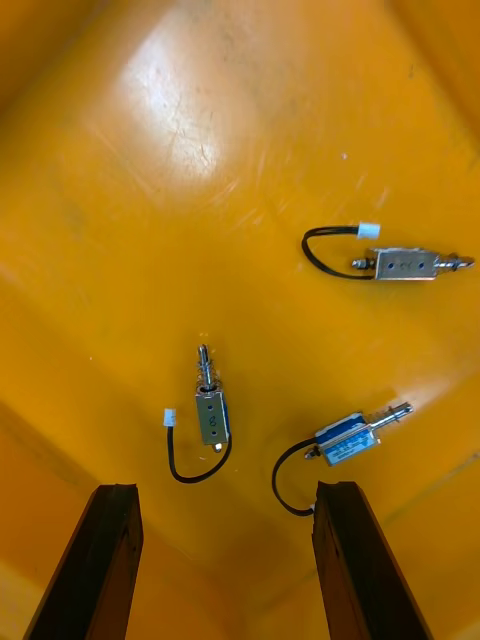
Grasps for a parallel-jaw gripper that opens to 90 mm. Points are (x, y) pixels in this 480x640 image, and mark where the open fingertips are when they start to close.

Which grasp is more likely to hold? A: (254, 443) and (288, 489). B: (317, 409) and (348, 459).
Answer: B

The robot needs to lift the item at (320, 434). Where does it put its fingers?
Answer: [[303, 478], [383, 379]]

